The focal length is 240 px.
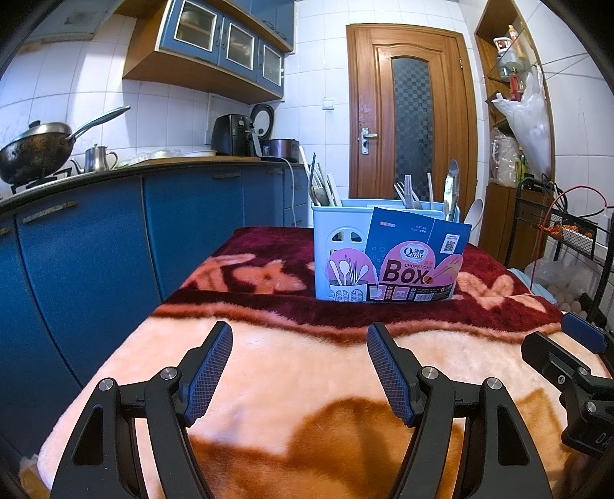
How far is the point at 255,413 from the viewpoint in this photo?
132 mm

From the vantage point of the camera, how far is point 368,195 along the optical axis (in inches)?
58.01

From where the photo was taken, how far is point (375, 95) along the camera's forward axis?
1.20m

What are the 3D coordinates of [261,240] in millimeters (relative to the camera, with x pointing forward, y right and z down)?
(481, -84, -45)

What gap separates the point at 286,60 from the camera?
130.6 cm

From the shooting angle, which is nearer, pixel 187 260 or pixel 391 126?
pixel 187 260

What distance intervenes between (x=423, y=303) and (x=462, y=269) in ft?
0.53

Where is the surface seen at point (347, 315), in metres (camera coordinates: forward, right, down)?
(0.239, 0.047, 0.055)

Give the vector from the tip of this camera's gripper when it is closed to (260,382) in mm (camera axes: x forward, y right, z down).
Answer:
(27, -30, 54)

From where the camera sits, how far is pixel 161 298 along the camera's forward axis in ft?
2.10

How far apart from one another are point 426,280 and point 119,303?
0.69 metres

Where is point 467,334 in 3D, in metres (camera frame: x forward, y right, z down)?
(0.192, 0.171, 0.074)

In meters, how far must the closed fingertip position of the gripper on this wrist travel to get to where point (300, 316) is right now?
0.11

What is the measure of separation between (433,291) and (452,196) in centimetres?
12.8

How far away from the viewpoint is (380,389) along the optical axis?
0.486 ft

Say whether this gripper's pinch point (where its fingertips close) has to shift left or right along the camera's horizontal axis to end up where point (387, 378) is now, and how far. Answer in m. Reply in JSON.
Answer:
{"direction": "right", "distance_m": 0.036}

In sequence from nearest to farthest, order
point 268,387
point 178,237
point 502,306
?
point 268,387 < point 502,306 < point 178,237

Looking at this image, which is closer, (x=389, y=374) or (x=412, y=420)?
(x=412, y=420)

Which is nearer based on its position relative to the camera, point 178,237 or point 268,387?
point 268,387

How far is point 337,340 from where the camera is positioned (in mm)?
201

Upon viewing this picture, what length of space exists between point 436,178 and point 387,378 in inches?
61.16

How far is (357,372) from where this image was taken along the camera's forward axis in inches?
6.54

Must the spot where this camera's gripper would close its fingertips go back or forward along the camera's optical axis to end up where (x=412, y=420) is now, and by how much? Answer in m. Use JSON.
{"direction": "back", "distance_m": 0.073}

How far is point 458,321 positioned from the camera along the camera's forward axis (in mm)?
216

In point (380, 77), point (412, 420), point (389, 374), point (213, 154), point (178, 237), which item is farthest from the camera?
point (380, 77)

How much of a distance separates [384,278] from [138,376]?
0.845 feet

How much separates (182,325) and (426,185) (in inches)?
60.39
